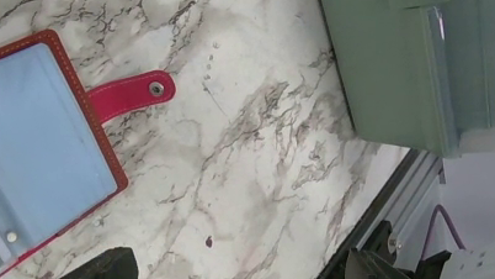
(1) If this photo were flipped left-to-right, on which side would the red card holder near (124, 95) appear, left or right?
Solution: right
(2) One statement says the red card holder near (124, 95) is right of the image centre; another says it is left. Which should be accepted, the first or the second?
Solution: the second
